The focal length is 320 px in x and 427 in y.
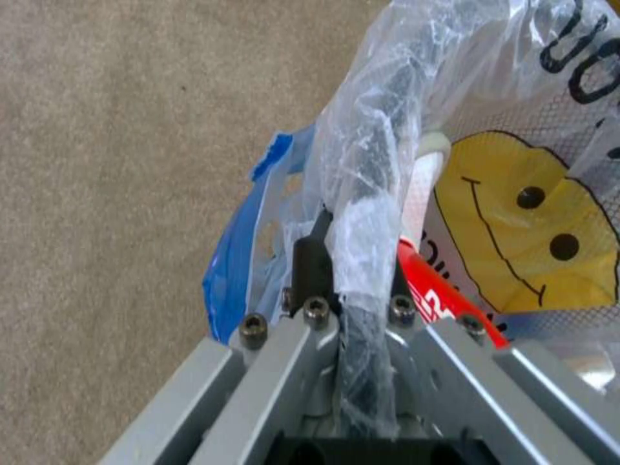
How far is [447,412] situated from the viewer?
8.0 centimetres

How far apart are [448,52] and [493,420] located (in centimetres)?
10.6

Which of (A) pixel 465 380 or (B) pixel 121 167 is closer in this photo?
(A) pixel 465 380

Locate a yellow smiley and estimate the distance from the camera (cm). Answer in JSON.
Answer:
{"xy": [517, 227], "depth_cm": 21.1}

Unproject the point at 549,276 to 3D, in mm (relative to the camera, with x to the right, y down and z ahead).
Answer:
(156, 22, 203)

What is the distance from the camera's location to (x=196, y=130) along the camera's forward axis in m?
0.444

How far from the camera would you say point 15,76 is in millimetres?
382

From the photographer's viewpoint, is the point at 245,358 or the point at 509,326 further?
the point at 509,326

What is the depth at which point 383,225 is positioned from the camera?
102 mm

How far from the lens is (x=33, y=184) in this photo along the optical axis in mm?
359

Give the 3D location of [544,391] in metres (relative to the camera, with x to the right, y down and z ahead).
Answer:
(0.054, 0.028, 0.072)

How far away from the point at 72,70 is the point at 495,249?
1.663 ft

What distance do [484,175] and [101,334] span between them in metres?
0.384

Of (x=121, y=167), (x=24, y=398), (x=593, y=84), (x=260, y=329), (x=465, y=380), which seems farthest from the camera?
(x=121, y=167)

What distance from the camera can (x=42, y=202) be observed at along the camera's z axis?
0.357 m

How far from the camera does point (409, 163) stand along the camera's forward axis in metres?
0.114

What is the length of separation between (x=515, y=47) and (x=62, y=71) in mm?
496

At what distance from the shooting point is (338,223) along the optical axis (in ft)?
0.352
